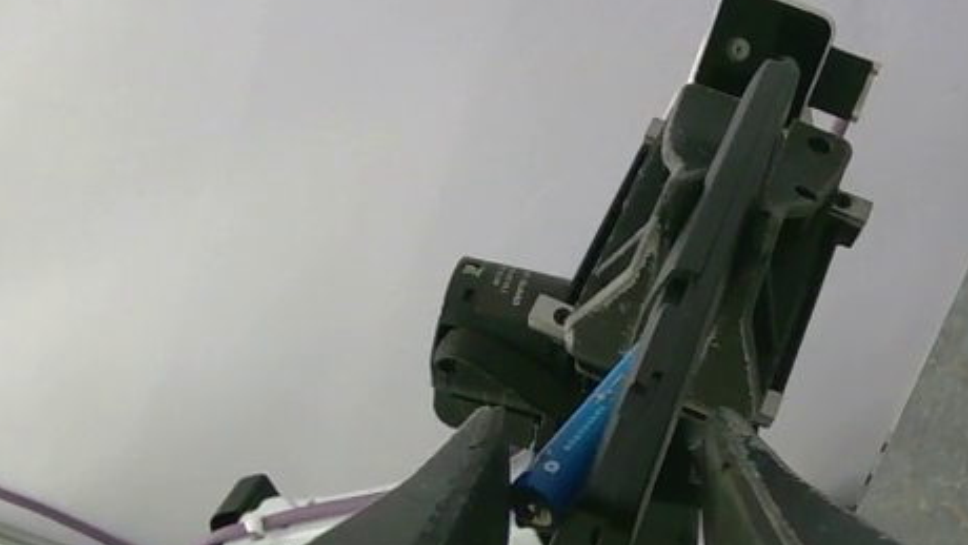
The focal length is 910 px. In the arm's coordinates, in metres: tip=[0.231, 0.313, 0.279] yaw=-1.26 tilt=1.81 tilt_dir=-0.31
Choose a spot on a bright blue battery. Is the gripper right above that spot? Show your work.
Bright blue battery: pixel (556, 476)
Where the gripper would land: (606, 425)
Offset right in the image ≈ -0.007 m
Offset up in the image ≈ -0.009 m
Image right, in the arm's axes = (cos(yaw), sin(yaw)) = (cos(-1.26), sin(-1.26)) = (0.306, -0.952)
Image up, in the arm's axes = (-sin(yaw), cos(yaw)) = (0.952, 0.306)
Move = offset right × image right + offset up × image up = -0.007 × (0.306, -0.952) + (-0.009) × (0.952, 0.306) = (-0.011, 0.004) m
New position = tip + move = (0.231, 0.313) + (-0.011, 0.004) = (0.220, 0.317) m
Length of the move = √((-0.011)² + 0.004²) = 0.012 m
Lined up (within 0.02 m)? 0.012 < 0.02, so yes
